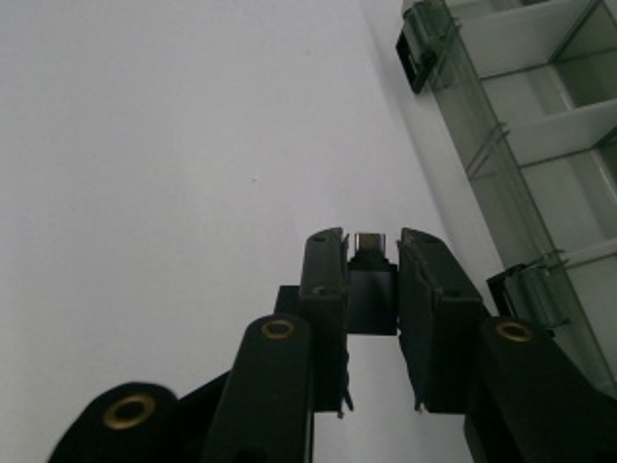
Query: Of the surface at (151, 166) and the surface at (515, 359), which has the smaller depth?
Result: the surface at (515, 359)
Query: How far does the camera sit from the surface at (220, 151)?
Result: about 19.5 centimetres
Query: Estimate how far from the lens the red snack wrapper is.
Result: can't see any red snack wrapper
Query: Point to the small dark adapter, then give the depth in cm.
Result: (369, 276), 9.0 centimetres
